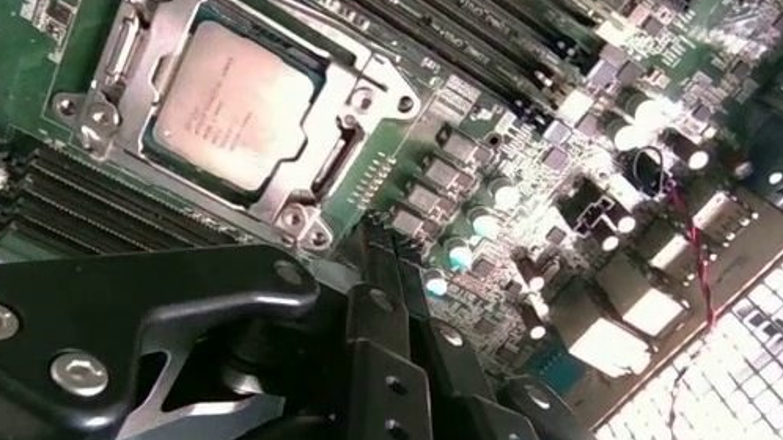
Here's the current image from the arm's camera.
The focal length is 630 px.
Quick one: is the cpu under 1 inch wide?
no

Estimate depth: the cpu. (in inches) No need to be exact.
Estimated at 8 inches.

